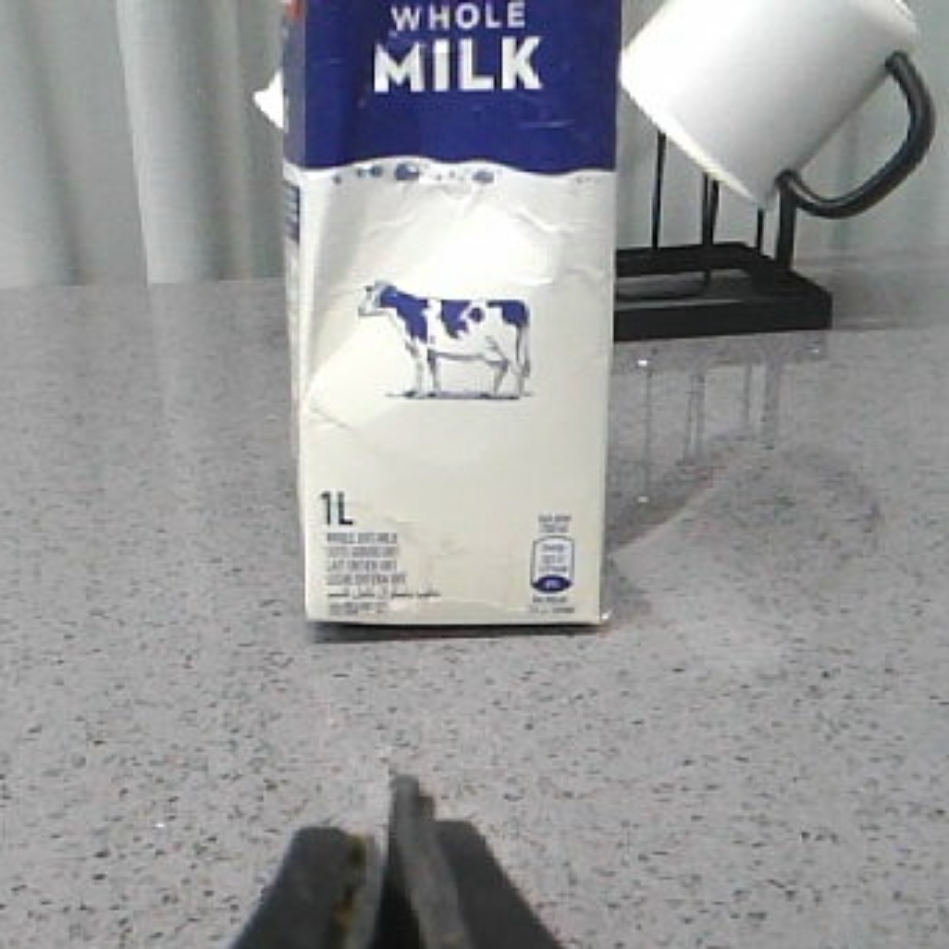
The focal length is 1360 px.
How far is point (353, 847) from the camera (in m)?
0.112
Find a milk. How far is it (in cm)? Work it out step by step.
Pixel: (450, 126)
Edge pixels: (289, 313), (611, 313)
Span in pixels = 611 - 289 = 322 px
Physical span ≈ 7.2 cm
Distance = focal length * physical span / span in pixels = 1360 * 7.2 / 322 = 30.4 cm
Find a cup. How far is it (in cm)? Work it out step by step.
Pixel: (747, 84)
Edge pixels: (642, 108), (930, 108)
Span in pixels = 930 - 642 = 288 px
Physical span ≈ 10.9 cm
Distance = focal length * physical span / span in pixels = 1360 * 10.9 / 288 = 51.5 cm
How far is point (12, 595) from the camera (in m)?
0.378
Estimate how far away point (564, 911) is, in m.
0.242
